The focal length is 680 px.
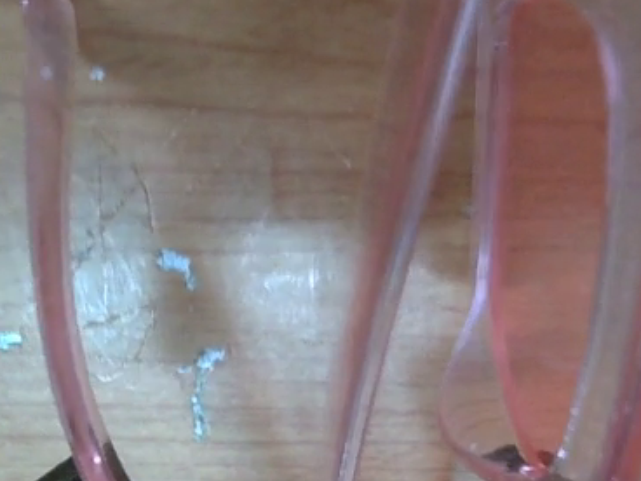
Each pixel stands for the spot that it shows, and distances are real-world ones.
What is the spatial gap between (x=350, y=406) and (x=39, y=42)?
0.071m

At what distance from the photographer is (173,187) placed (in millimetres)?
94

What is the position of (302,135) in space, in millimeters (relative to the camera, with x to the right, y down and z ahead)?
(-2, -14, 89)

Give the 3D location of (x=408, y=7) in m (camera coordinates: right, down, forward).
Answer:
(0.010, -0.028, 0.081)

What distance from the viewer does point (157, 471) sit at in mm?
121

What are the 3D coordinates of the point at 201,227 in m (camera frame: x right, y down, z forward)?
(-0.017, -0.002, 0.096)

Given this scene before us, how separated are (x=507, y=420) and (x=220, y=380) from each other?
0.154ft

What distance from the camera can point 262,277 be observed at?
100 millimetres

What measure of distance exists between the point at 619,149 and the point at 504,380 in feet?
0.130

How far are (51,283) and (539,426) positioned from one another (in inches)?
3.16

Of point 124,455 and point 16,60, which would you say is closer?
point 16,60

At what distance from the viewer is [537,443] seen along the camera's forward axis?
0.370ft

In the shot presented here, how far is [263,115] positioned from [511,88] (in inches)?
1.23

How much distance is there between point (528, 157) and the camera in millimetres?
89

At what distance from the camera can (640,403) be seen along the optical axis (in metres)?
0.109

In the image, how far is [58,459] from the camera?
4.72 inches

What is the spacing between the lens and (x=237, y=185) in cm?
9.3

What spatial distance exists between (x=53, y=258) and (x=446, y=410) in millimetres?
66

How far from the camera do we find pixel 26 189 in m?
0.094

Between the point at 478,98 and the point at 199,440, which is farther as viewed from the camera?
the point at 199,440

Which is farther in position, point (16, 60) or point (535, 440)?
point (535, 440)
